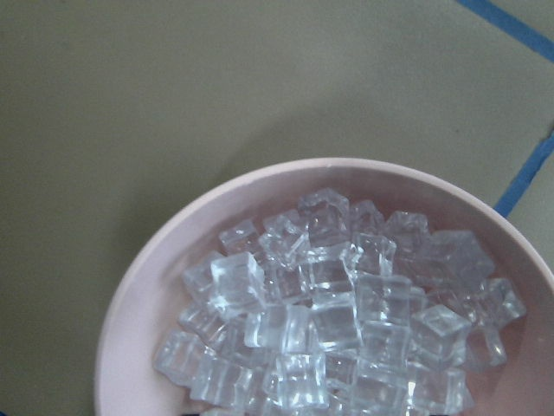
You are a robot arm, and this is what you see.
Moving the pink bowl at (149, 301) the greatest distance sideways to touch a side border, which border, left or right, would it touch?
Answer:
right
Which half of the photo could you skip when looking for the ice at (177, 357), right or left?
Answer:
right
